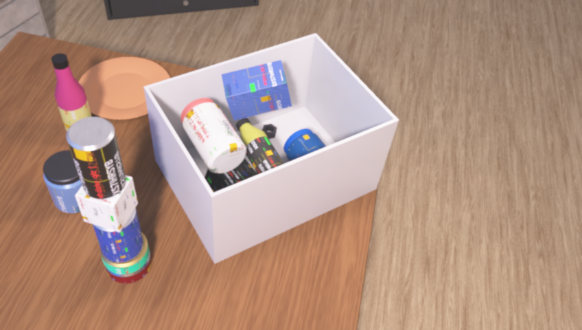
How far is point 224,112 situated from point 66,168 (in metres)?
0.357

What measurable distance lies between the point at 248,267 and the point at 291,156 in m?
0.265

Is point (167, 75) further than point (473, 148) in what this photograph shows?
No

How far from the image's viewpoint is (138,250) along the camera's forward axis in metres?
1.003

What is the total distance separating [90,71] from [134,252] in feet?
1.978

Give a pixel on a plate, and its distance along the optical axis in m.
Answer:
(121, 86), 1.385 m

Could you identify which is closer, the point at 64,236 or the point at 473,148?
the point at 64,236

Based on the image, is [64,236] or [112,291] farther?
[64,236]

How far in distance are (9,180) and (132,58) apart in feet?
1.451

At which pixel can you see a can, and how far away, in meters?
(97, 157), 0.788 meters

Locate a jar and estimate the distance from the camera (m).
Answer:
[62,181], 1.062 m

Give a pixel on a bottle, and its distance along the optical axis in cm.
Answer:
(68,93), 114.0 cm

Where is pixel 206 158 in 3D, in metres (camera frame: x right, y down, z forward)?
(-0.158, -0.012, 1.044)

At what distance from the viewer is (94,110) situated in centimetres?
131.2

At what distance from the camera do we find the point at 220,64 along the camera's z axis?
3.747 ft

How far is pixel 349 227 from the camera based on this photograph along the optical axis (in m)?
1.176

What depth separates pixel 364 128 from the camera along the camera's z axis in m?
1.188

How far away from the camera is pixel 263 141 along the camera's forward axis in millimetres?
1110

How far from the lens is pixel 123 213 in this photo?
2.972 ft

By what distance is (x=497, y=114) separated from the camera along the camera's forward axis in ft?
7.992

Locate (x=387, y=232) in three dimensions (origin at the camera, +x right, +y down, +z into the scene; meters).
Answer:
(0.345, 0.242, 1.987)
